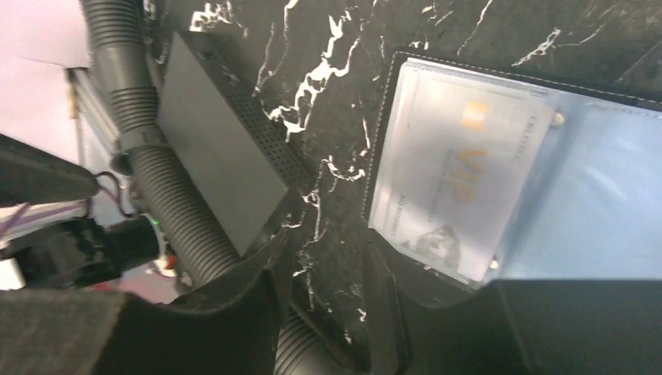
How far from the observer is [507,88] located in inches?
5.32

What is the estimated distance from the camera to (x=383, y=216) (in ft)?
0.61

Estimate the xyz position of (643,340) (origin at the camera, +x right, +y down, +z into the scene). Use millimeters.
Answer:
(28, 13, 30)

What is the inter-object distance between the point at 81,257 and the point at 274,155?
0.870ft

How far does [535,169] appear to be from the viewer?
0.446 feet

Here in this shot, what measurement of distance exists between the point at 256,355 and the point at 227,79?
21.5cm

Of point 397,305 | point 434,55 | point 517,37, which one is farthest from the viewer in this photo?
point 434,55

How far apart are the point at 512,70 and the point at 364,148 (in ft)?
0.29

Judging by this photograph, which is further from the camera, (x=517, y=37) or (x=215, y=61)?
(x=215, y=61)

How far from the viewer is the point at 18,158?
0.13 m

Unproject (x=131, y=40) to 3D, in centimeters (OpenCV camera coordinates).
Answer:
(-18.9, -14.2, 31.6)

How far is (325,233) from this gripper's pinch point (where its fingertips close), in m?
0.10

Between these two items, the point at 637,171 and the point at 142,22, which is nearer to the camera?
the point at 637,171

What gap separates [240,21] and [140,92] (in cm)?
14.2

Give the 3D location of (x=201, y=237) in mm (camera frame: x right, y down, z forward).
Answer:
(-113, 40, 293)

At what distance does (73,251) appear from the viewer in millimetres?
345

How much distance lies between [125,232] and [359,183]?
32.7 centimetres

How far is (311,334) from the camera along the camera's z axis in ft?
0.85

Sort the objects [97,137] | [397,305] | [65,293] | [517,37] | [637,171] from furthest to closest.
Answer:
1. [97,137]
2. [517,37]
3. [637,171]
4. [397,305]
5. [65,293]

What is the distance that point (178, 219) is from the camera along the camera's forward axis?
0.30 metres

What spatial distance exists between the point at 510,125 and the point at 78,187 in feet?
0.61

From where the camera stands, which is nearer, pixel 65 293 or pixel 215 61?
pixel 65 293

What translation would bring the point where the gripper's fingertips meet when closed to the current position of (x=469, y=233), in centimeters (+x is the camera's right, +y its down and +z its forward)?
(6.7, 0.1, 1.0)

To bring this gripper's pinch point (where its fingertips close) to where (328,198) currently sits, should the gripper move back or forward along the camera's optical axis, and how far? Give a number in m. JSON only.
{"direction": "forward", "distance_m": 0.084}

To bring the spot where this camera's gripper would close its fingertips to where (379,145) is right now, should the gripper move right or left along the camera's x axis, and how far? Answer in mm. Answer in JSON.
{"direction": "right", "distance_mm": 29}

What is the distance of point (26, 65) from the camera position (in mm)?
491

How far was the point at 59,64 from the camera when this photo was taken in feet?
1.69
